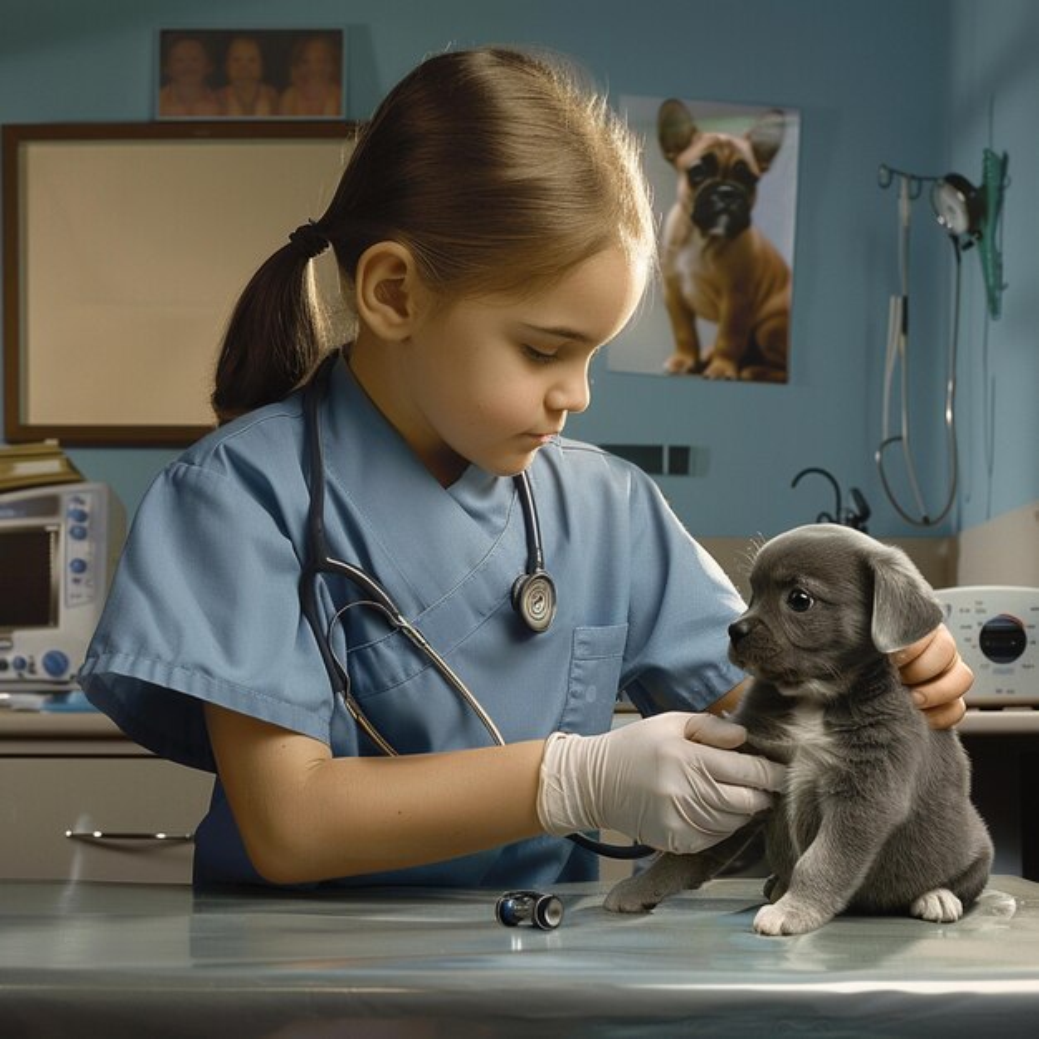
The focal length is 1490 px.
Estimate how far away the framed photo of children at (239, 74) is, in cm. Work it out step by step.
Opposite edges: (158, 74), (343, 74)
Physical size ≈ 36.0 cm
Apparent size = 343 - 158 = 185 px
Distance from the camera = focal length × physical size / apparent size = 1490 × 36.0 / 185 = 289.9 cm
